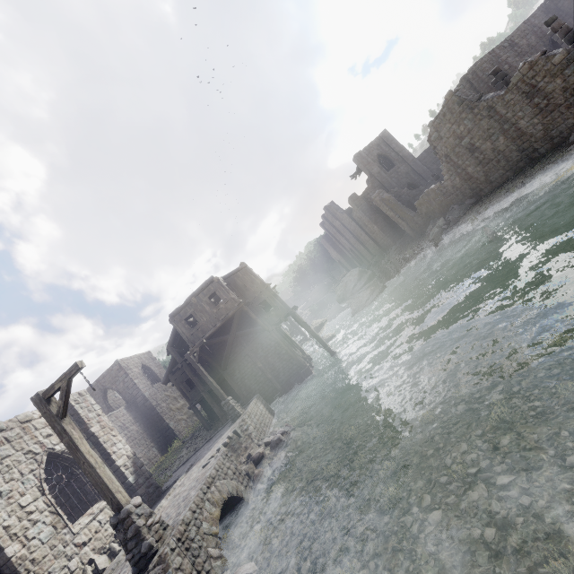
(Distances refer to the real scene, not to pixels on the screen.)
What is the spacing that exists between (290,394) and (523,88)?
23062 millimetres

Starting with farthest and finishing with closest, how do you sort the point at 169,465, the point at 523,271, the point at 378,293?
the point at 378,293 > the point at 169,465 > the point at 523,271

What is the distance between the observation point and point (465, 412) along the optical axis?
242 inches

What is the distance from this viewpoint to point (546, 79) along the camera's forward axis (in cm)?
1504

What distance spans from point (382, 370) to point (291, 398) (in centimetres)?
886

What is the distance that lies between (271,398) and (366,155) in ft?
114

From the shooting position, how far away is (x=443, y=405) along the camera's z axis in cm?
682

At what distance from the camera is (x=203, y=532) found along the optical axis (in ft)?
23.8

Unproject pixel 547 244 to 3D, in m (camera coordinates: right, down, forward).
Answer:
(9.26, -1.51, 10.20)

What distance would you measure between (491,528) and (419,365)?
20.2 ft

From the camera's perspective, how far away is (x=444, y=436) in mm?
5977

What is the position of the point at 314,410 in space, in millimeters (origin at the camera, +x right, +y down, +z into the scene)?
(1289, 5811, 13523)

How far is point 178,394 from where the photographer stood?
34.7 m

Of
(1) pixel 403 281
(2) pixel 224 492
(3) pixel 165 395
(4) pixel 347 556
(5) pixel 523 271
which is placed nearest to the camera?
(4) pixel 347 556

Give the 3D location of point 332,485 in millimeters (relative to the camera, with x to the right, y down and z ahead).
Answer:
(1145, 5024, 7258)

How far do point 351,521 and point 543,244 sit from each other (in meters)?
11.2

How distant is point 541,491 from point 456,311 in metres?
8.47

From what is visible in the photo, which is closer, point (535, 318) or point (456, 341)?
point (535, 318)

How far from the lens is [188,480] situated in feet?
38.5

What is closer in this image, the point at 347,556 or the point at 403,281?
the point at 347,556

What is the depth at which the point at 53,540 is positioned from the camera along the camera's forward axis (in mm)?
9523

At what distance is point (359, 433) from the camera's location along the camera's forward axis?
28.3ft

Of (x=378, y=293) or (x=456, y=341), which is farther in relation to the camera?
(x=378, y=293)
